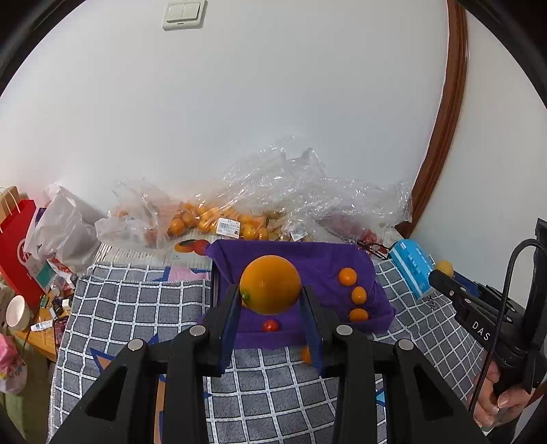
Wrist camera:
Based on this photo, what's the distance between the point at [306, 301] and the point at [285, 76] (cm)? -> 46.8
How far into the scene is the point at [306, 301], counting from the camera (cm)? -> 10.2
distance camera the point at [447, 237]
Use cm. -> 51.9
Need depth of the point at [285, 76] from the camera. Use cm. -> 36.3
Measured from the camera, is the point at [258, 324] farther than the point at [153, 392]? -> Yes.
